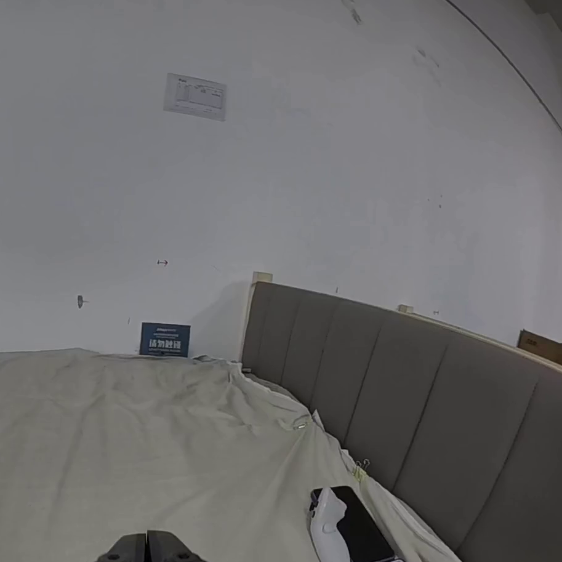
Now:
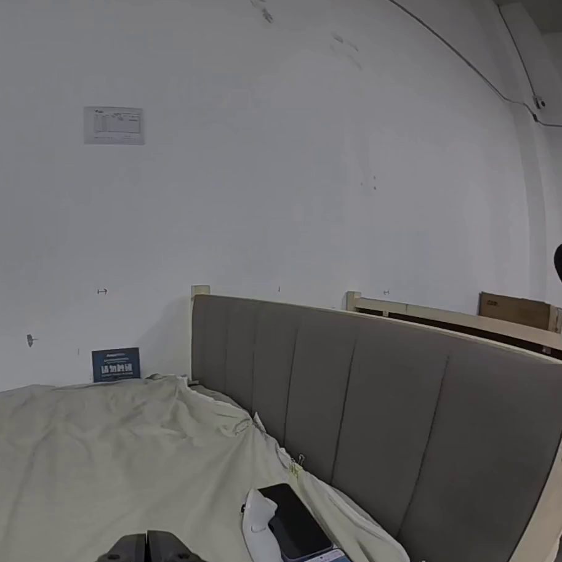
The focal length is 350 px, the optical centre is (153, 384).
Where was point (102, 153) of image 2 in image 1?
[181, 123]
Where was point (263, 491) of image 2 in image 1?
[333, 491]
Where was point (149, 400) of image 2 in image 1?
[202, 381]
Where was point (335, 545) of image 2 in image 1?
[397, 555]
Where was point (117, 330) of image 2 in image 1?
[170, 306]
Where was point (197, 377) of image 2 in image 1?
[248, 365]
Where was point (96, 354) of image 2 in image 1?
[146, 326]
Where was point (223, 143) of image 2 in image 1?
[302, 135]
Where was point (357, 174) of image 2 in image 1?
[425, 190]
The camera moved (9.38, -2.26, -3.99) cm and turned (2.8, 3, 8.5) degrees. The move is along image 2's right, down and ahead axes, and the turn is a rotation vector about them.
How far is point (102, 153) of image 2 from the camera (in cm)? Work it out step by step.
Same point in image 1: (181, 123)
Lens distortion: too large to triangulate
Estimated depth ≈ 106.7 cm
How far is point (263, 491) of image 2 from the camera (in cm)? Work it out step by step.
Same point in image 1: (333, 491)
Lens distortion: too large to triangulate
Estimated depth ≈ 54.7 cm
